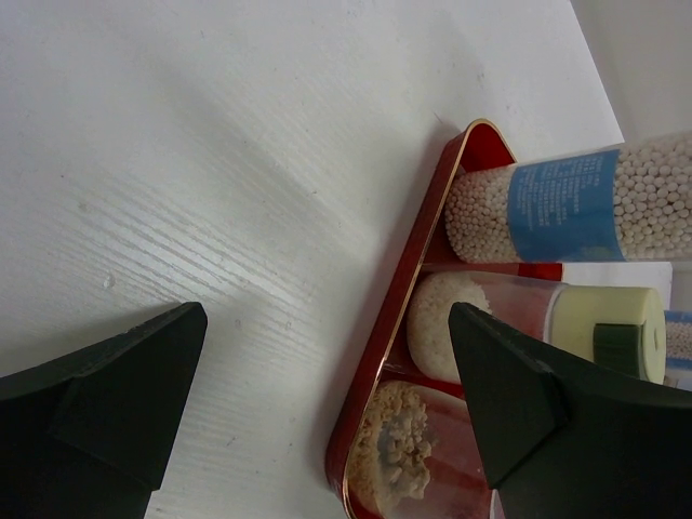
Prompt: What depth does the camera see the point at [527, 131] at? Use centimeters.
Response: 34.9 cm

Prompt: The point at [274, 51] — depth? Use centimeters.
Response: 17.9 cm

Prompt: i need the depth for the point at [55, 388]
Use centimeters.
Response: 7.8 cm

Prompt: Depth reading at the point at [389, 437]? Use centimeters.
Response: 19.9 cm

